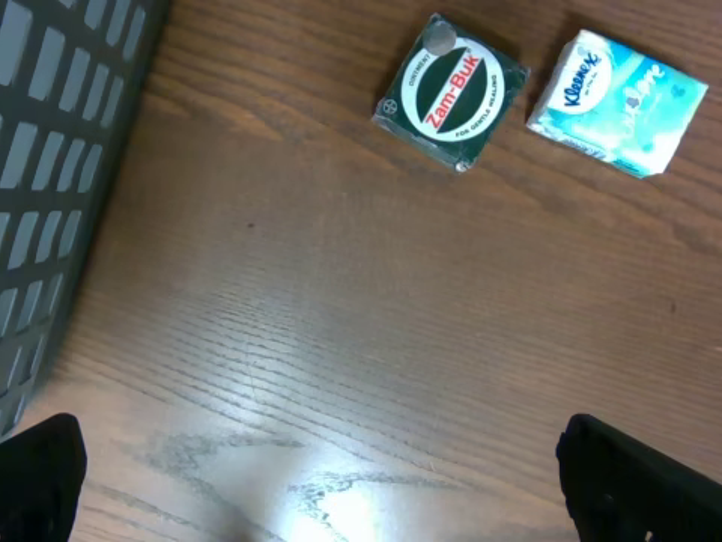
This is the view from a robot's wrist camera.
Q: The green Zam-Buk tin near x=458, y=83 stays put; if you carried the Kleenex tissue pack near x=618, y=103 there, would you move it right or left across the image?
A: Left
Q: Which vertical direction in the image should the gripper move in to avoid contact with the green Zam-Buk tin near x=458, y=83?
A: Down
